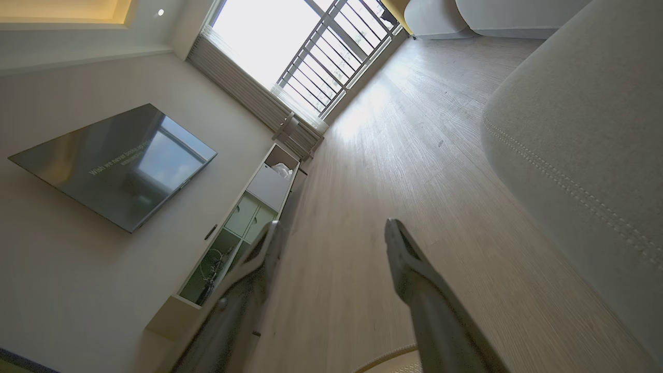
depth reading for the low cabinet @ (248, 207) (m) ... 1.9
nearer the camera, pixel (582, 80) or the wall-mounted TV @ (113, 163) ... pixel (582, 80)
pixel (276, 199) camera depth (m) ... 2.1
